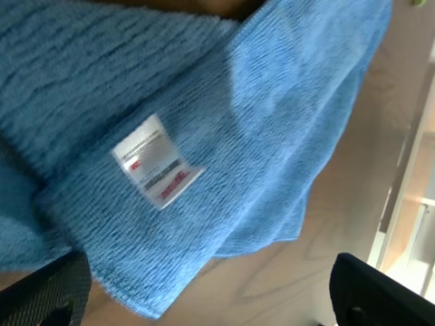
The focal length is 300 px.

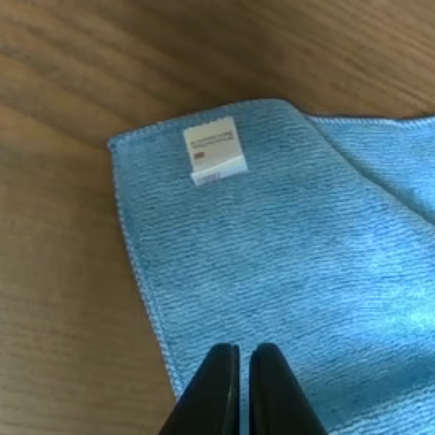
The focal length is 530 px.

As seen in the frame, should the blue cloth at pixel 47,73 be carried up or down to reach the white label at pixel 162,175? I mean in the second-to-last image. down
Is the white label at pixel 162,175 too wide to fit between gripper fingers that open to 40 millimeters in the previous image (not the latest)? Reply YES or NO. NO
